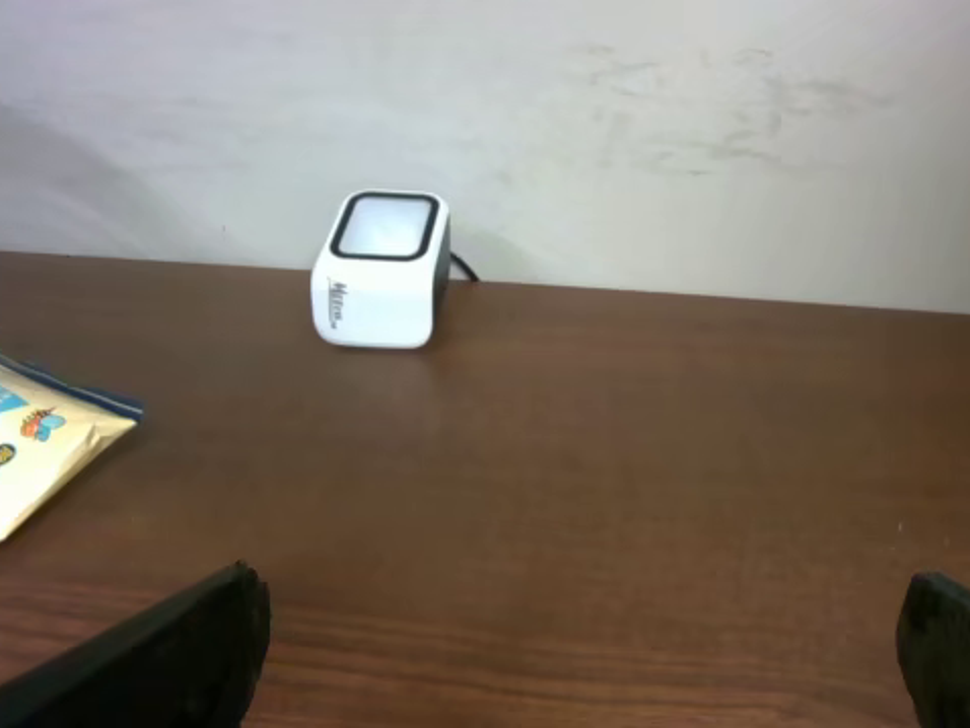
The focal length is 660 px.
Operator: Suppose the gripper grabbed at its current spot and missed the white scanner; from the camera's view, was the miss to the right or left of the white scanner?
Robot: Right.
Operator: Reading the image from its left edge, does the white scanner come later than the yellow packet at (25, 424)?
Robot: Yes.
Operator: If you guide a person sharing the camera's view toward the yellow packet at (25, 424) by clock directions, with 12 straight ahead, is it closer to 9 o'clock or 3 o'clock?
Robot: 9 o'clock.
